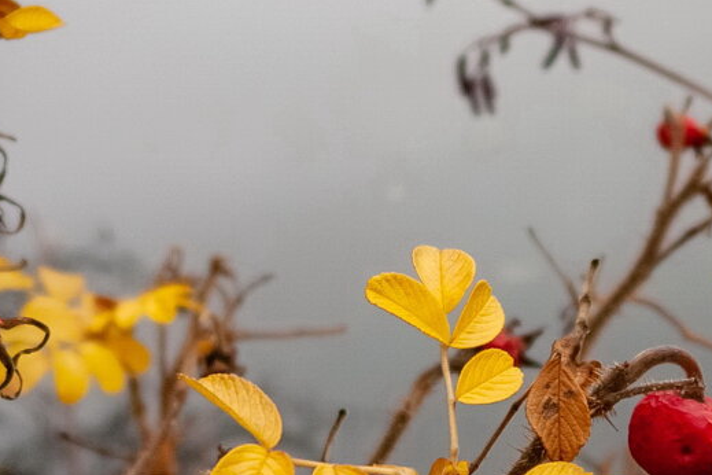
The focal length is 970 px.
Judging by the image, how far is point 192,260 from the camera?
3.71 ft

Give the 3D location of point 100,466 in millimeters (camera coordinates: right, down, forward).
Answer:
(-267, 241, 1029)

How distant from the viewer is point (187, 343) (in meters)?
0.46

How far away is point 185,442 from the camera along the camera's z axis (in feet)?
2.75

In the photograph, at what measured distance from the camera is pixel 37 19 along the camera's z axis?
0.28 meters

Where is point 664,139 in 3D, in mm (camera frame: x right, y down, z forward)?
(164, -52, 505)

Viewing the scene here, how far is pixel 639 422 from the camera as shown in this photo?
0.20 metres

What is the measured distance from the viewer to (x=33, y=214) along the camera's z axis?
947 mm

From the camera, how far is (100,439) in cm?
103

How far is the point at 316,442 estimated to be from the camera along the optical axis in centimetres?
101

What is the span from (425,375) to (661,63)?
867 millimetres

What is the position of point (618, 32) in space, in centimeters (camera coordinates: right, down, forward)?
(32, -25, 118)

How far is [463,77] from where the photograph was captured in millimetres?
592
